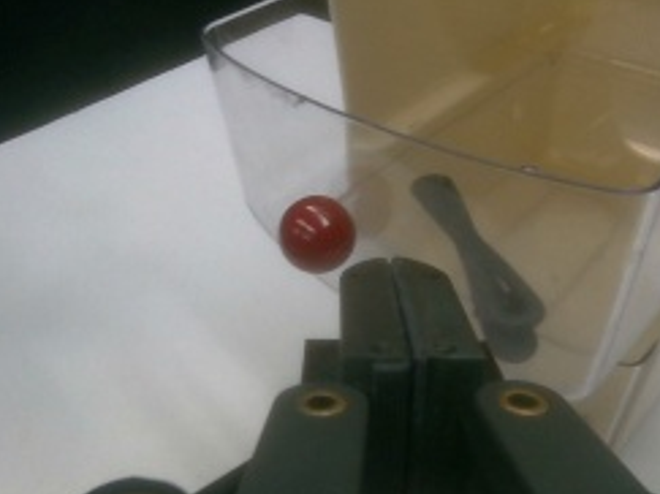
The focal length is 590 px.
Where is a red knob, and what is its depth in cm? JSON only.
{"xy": [319, 234], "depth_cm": 12.5}
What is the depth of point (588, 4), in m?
0.276
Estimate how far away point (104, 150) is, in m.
0.434
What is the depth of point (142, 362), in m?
0.287
